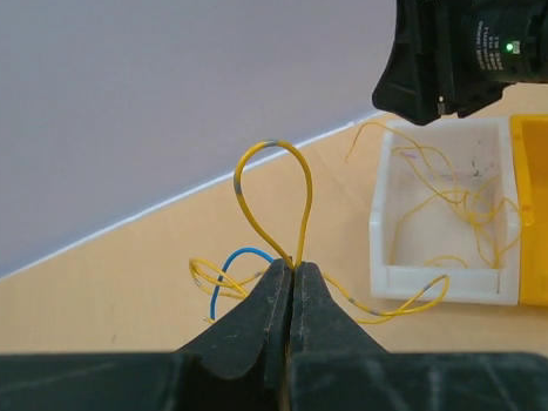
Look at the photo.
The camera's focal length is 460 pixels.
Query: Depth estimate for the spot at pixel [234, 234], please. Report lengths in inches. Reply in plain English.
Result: From the lens, the spot at pixel [234, 234] is about 20.8 inches away.
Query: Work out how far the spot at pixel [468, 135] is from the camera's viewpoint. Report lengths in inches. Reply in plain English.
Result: Looking through the camera, the spot at pixel [468, 135] is about 17.5 inches away.
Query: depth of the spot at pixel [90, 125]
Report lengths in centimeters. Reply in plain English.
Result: The spot at pixel [90, 125] is at a depth of 51.2 centimeters.
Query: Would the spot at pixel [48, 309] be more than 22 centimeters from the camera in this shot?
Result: Yes
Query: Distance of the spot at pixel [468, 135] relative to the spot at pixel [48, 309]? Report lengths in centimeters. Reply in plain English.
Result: The vector from the spot at pixel [48, 309] to the spot at pixel [468, 135] has a length of 48.8 centimeters.
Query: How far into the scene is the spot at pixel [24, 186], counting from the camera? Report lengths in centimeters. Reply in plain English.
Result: The spot at pixel [24, 186] lies at roughly 53.2 centimeters from the camera.
